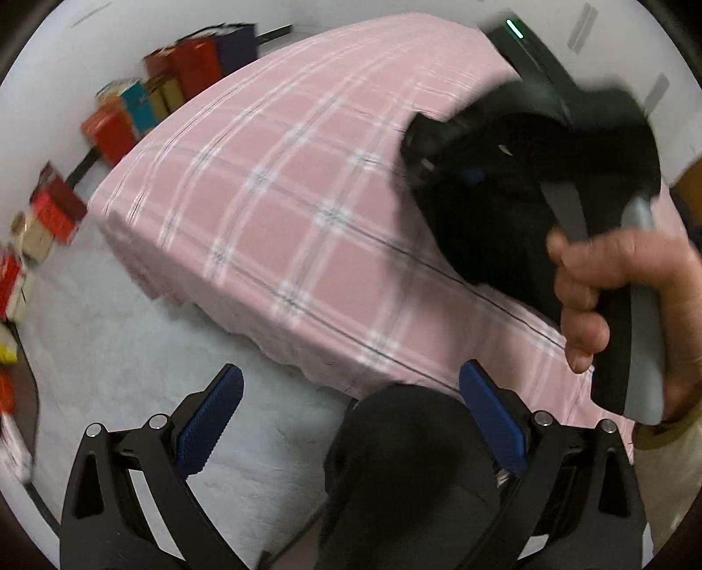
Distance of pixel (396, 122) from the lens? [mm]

Approx. 311 mm.

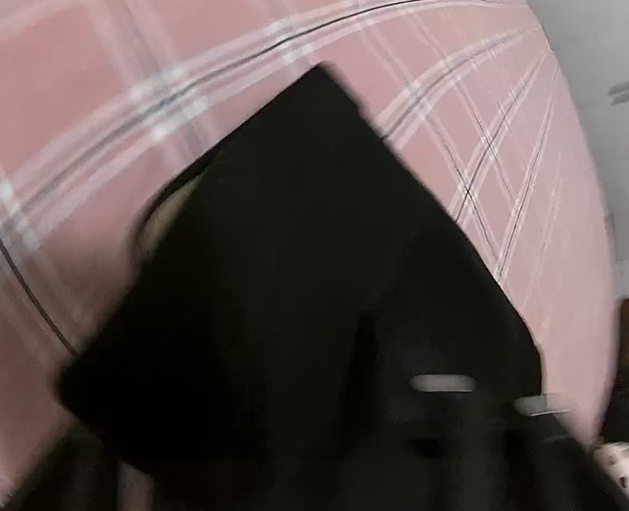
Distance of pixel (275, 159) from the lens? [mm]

Approx. 146 mm.

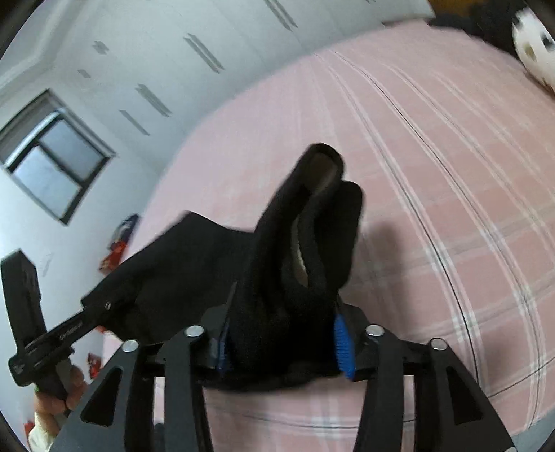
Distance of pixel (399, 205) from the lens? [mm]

Approx. 263 mm.

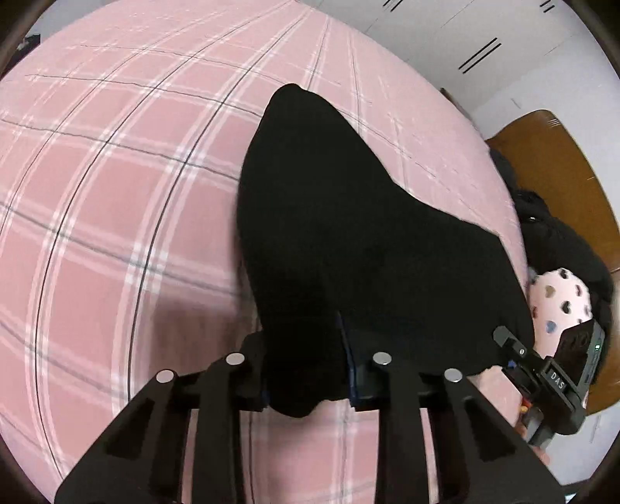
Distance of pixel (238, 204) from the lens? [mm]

Approx. 160 mm.

